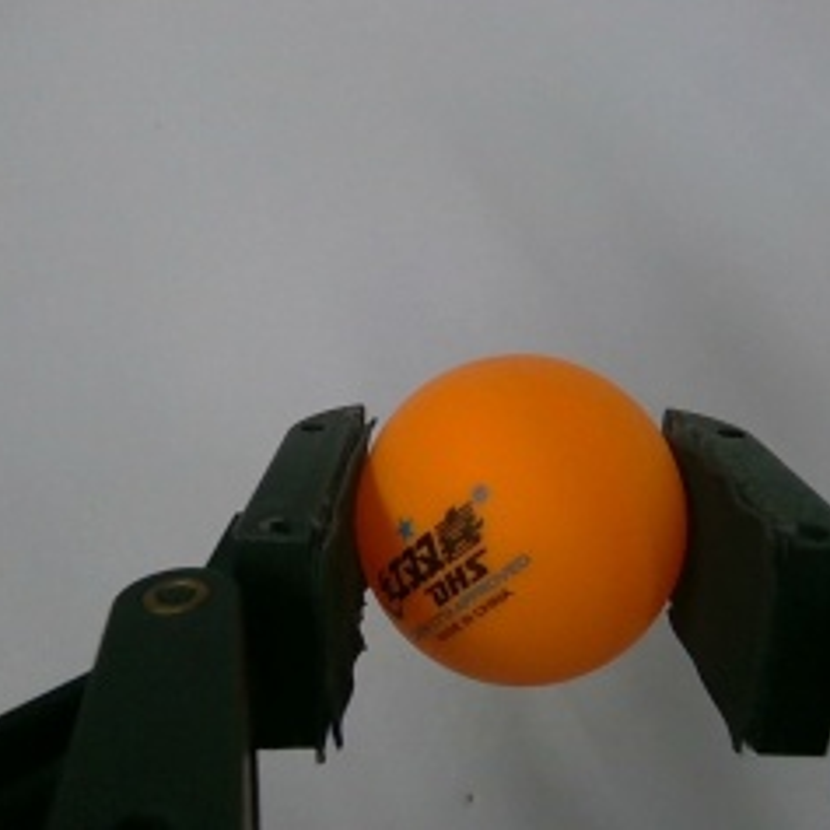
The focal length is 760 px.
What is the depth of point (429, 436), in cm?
7.5
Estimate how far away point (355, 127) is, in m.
0.21
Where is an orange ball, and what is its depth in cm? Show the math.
Pixel: (523, 492)
Edge pixels: (405, 403), (638, 636)
Span in the image = sqrt((638 - 405)^2 + (636 - 403)^2) = 330 px
True span ≈ 3.3 cm
Distance = focal length * true span / span in the image = 760 * 3.3 / 330 = 7.6 cm
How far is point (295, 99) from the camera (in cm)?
21.2
